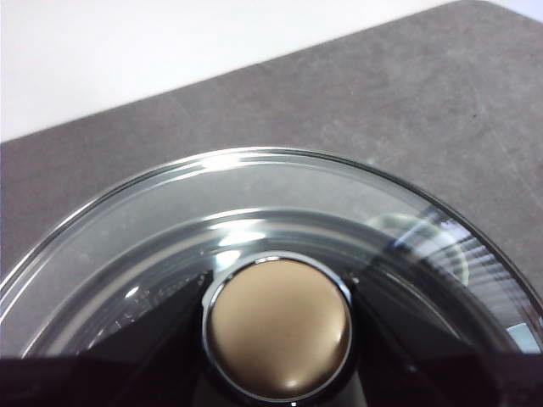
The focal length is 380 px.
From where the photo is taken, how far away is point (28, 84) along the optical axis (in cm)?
49.3

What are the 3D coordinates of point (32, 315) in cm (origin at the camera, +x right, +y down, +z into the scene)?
(-9.6, 4.4, 15.2)

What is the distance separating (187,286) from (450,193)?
402mm

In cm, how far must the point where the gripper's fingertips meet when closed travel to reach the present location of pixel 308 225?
4.9

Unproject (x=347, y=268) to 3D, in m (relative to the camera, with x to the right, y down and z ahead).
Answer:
(0.031, 0.028, 0.169)

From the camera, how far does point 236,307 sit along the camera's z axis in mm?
99

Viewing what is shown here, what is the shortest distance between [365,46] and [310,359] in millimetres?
695

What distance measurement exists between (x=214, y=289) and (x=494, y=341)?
11.3 cm

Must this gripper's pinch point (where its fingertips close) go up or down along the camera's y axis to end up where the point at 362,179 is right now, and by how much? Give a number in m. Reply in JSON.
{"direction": "up", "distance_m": 0.039}

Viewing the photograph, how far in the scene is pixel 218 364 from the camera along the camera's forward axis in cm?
9.3

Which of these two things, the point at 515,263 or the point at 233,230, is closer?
the point at 233,230

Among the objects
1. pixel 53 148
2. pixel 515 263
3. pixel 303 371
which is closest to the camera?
pixel 303 371

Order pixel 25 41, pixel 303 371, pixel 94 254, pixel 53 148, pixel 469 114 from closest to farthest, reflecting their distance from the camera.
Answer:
pixel 303 371 → pixel 94 254 → pixel 25 41 → pixel 53 148 → pixel 469 114

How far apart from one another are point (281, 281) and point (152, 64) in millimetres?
544

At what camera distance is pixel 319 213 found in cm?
17.8

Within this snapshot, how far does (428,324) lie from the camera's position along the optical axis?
92 millimetres

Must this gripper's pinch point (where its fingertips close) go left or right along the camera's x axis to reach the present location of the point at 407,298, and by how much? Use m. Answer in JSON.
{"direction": "right", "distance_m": 0.054}

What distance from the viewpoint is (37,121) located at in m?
0.528

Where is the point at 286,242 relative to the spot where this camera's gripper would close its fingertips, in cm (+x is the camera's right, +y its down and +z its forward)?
(0.4, -0.9, 4.2)

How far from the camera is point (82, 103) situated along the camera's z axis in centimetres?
54.7

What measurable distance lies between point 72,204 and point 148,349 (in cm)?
41.1

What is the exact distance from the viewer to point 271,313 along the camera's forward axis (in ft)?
0.323

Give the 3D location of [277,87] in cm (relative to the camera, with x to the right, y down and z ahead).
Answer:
(0.0, -18.1, 59.8)

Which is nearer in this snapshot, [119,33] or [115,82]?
[119,33]

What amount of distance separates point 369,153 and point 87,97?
39.7cm

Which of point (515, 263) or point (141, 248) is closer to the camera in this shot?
point (141, 248)

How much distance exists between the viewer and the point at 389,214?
6.89 inches
